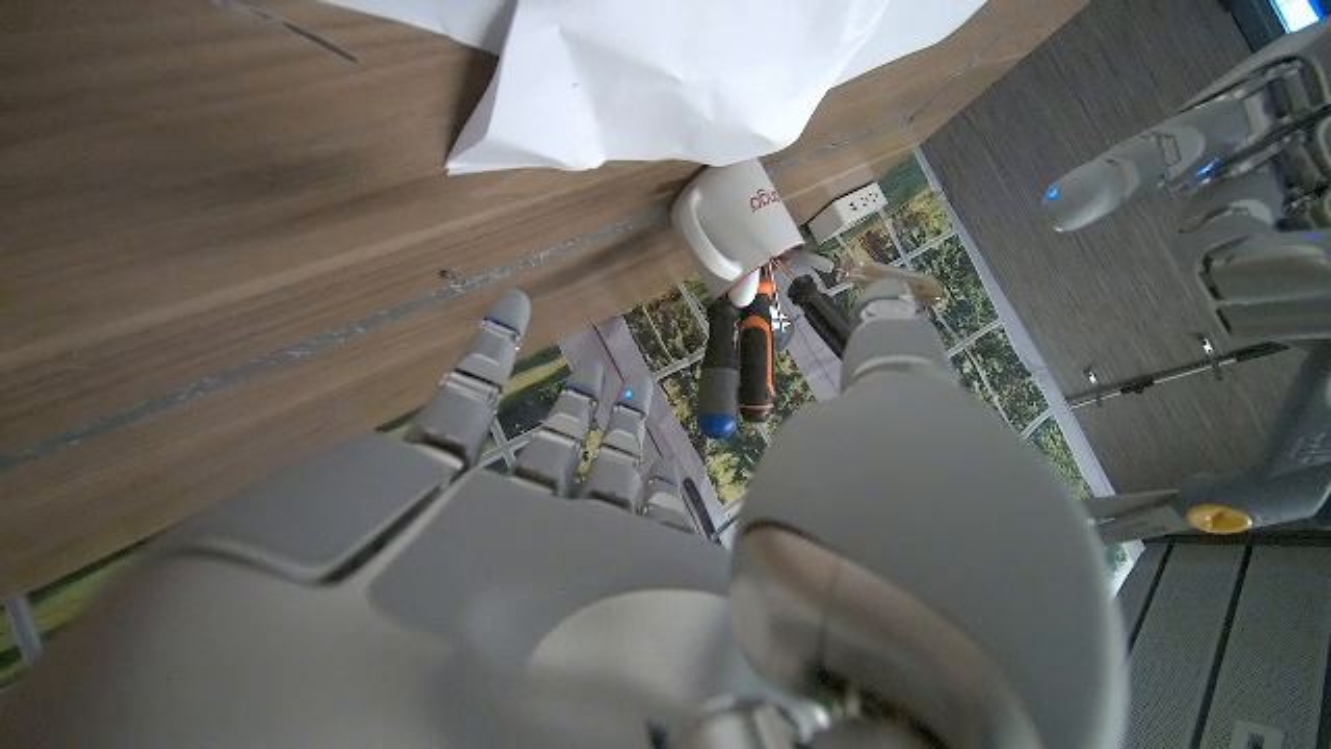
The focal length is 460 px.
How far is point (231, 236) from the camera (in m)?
0.184
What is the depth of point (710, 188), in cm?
37.6
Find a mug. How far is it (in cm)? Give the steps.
Position in the image: (737, 227)
Edges: (687, 246), (778, 199)
Size in the image = √((778 - 687)² + (246 - 199)²) = 102 px
Physical size ≈ 8.7 cm
Depth = focal length × physical size / size in the image = 460 × 8.7 / 102 = 39.2 cm
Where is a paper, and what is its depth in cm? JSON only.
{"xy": [649, 80], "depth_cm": 21.6}
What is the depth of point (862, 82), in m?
0.411
